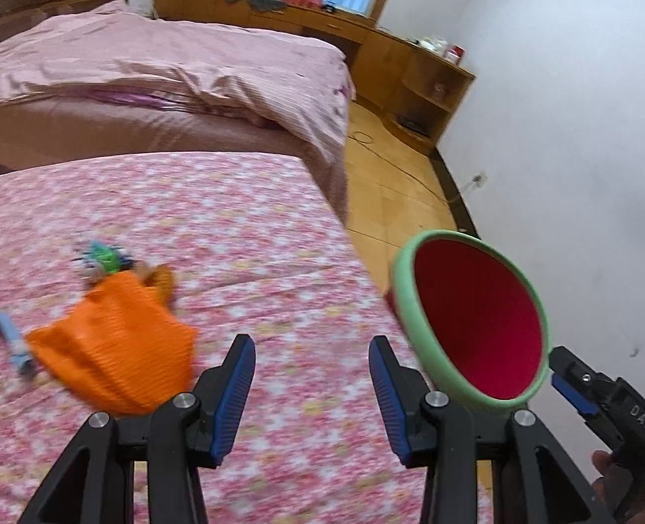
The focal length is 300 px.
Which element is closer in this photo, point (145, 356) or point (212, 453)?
point (212, 453)

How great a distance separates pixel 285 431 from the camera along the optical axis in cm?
17.9

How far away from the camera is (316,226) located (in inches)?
12.86

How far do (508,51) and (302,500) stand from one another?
228.5 centimetres

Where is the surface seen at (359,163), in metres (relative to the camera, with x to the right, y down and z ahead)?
(0.222, -0.593, 1.767)

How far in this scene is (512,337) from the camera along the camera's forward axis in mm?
375

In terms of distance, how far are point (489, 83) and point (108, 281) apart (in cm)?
224.1

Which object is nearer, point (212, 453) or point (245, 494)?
point (212, 453)

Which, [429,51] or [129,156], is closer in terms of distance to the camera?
[129,156]

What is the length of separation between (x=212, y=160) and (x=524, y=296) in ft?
1.524

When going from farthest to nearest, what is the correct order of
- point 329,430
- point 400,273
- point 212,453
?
point 400,273, point 329,430, point 212,453

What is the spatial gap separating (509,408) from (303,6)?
3.359 meters

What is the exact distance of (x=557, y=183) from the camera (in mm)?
941

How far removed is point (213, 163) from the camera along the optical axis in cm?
34.8

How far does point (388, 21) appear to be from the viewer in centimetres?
237.9

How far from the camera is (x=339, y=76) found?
1268 mm

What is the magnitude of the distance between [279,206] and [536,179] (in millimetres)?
1289

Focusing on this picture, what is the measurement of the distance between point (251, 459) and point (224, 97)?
72.7cm

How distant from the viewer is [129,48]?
33.00 inches

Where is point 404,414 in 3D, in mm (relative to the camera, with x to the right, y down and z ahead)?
(22, 41, 73)

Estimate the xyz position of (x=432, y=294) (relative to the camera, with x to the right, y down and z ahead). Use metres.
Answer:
(0.171, 0.050, 0.452)

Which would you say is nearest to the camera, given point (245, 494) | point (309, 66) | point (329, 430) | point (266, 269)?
point (245, 494)

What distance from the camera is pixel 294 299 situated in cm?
25.4
